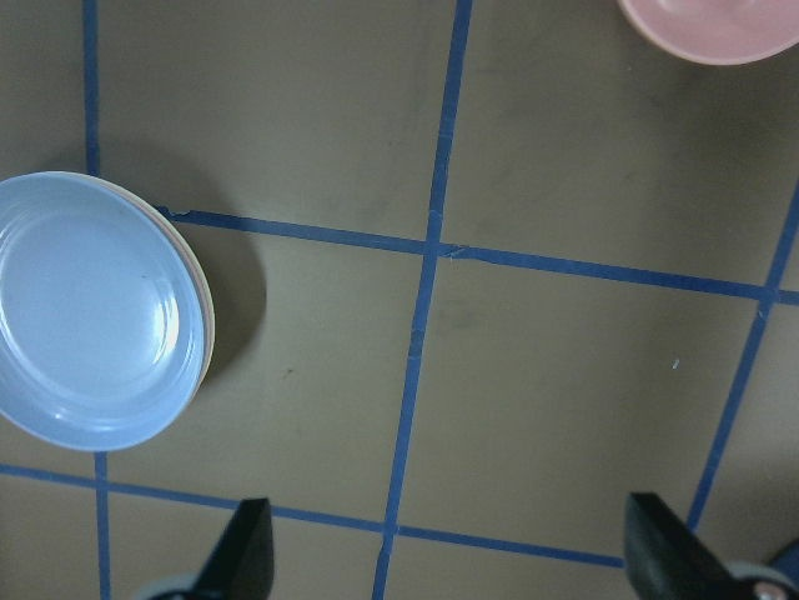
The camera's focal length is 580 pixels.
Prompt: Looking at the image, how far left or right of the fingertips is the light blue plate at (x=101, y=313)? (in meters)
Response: From here, 0.241 m left.

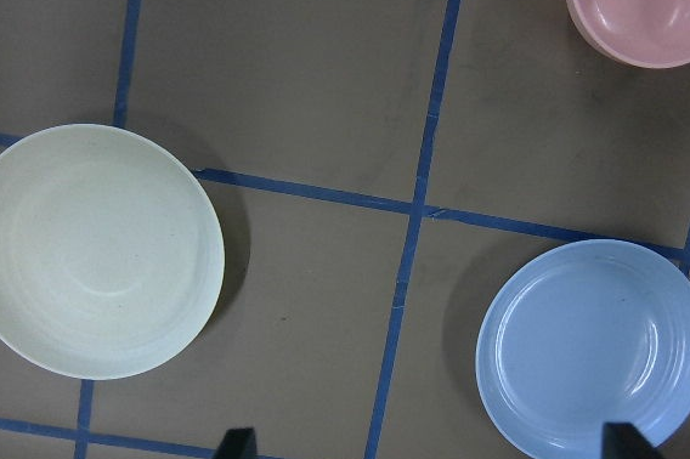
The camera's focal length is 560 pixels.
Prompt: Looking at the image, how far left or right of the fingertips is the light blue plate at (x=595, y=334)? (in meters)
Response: From here, 0.171 m right.

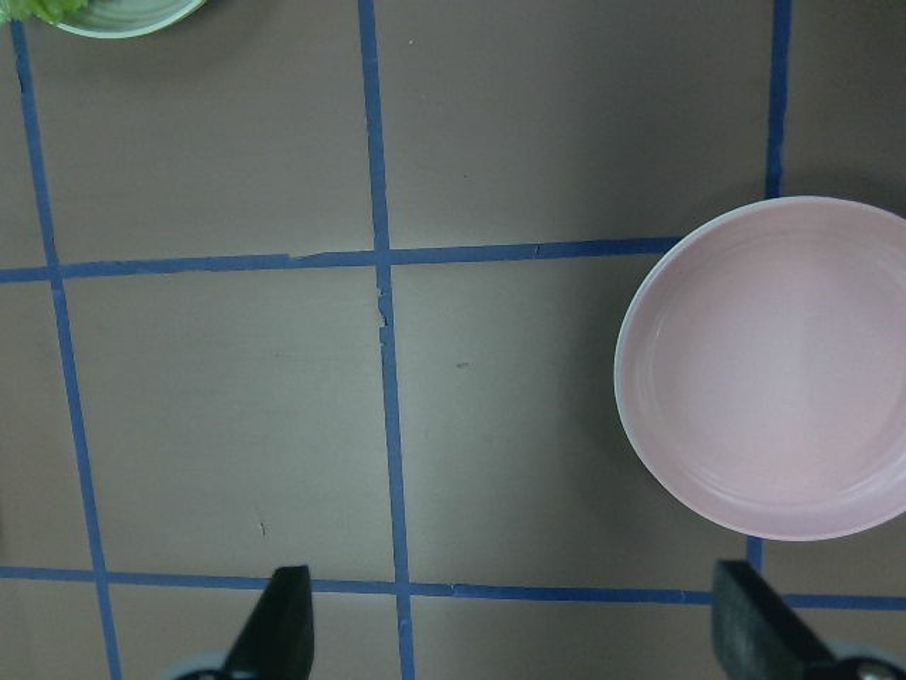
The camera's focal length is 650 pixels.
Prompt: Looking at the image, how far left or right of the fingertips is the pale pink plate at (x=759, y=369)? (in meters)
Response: From here, 0.177 m right.

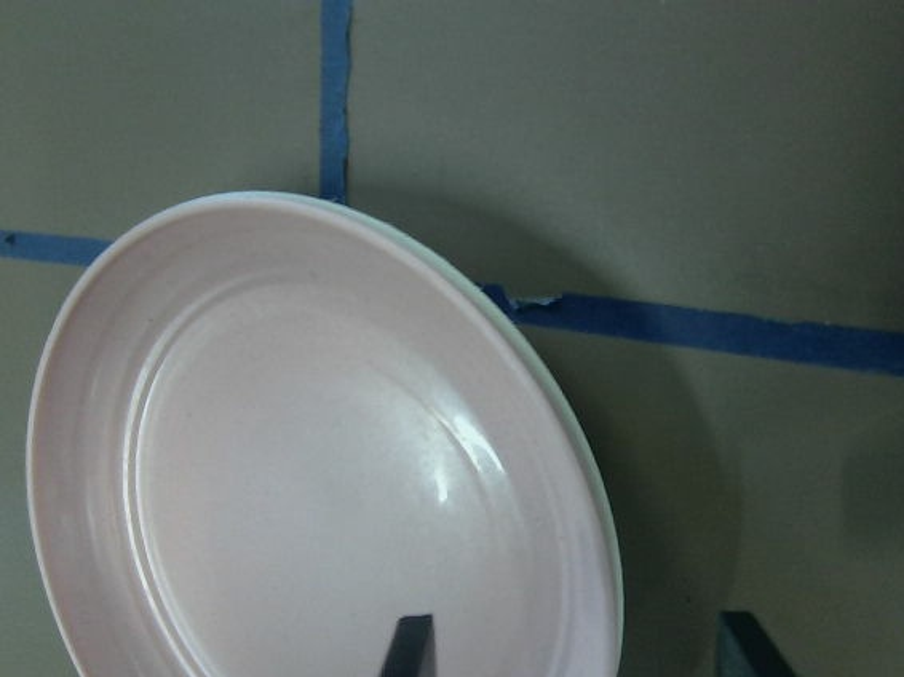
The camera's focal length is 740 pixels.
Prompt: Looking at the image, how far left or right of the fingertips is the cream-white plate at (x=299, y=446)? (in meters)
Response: From here, 0.082 m left.

